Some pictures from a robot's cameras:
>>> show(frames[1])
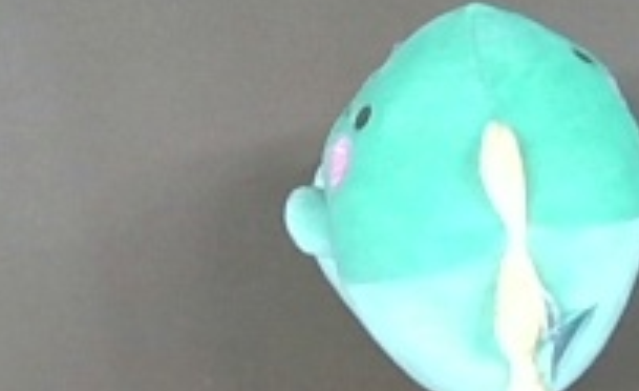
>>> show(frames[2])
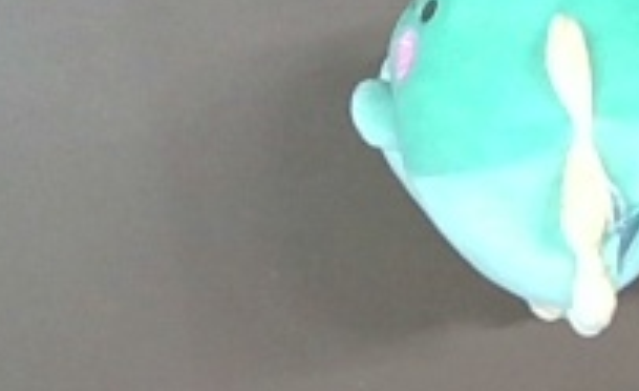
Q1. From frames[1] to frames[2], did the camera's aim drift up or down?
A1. Down.

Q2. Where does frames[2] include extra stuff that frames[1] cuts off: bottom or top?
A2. Bottom.

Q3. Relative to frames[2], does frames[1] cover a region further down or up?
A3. Up.

